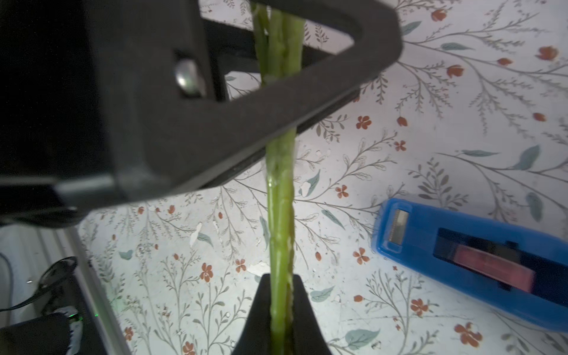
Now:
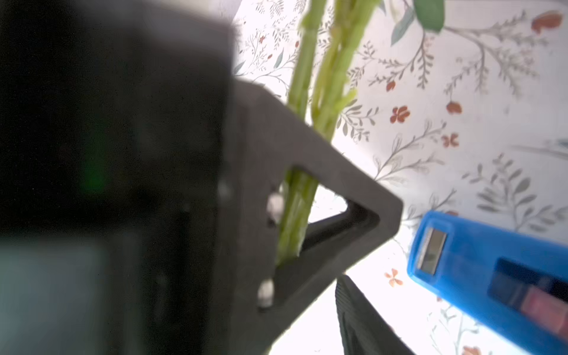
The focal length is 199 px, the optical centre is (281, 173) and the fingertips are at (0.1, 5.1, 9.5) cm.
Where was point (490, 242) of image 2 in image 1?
[433, 217]
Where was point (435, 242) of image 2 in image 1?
[400, 219]
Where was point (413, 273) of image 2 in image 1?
[382, 246]
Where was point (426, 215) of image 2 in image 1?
[388, 202]
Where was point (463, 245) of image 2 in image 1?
[418, 221]
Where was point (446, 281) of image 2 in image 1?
[407, 248]
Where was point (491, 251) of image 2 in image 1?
[434, 224]
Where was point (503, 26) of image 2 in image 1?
[431, 68]
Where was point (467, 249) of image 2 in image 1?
[420, 223]
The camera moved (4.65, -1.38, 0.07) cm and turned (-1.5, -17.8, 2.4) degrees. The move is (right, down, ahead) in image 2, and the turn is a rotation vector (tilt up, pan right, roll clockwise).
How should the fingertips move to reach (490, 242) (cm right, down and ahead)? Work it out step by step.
Match in image 1: (433, 217)
Lens distortion: small
Corrected for the turn = (433, 217) rotated by (1.5, 17.8, -2.4) degrees = (568, 217)
Shift in x = 568 - 490 = 78 px
Pixels from centre = 568 - 281 = 287 px
Depth = (focal length × move right - pixels from centre × move ahead) / shift = (199 × 4.65 - 287 × 0.07) / 78 = (925.35 - 20.09) / 78 = 905.26 / 78 = 11.6 cm
Right of the camera ≈ 12.2 cm
Down from the camera ≈ 3.8 cm
From the fingertips = (right, down, depth) - fingertips = (12.2, 3.8, 11.6) - (0.1, 5.1, 9.5) = (12.1, -1.3, 2.1) cm
Between the fingers? no
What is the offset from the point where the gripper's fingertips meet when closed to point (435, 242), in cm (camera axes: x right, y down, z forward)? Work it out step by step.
Match in image 1: (400, 219)
Lens distortion: small
Corrected for the turn = (400, 219) rotated by (1.5, 17.8, -2.4) degrees = (509, 218)
Shift in x = 509 - 435 = 74 px
Pixels from centre = 509 - 281 = 228 px
Depth = (focal length × move right - pixels from centre × move ahead) / shift = (199 × 4.65 - 228 × 0.07) / 74 = (925.35 - 15.96) / 74 = 909.39 / 74 = 12.3 cm
Right of the camera ≈ 9.5 cm
Down from the camera ≈ 4.0 cm
From the fingertips = (right, down, depth) - fingertips = (9.5, 4.0, 12.3) - (0.1, 5.1, 9.5) = (9.4, -1.1, 2.8) cm
Between the fingers? no
